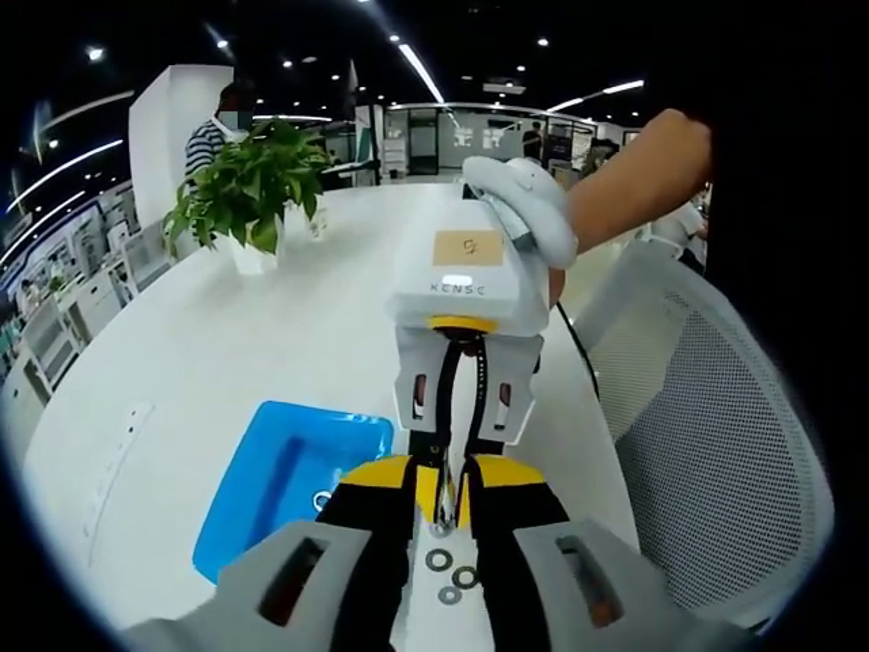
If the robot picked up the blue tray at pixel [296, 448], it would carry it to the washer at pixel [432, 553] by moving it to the right in the frame.
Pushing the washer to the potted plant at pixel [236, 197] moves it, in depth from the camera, farther
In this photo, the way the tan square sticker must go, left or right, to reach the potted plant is left.
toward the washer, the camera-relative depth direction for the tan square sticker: farther
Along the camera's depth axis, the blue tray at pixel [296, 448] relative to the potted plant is closer.
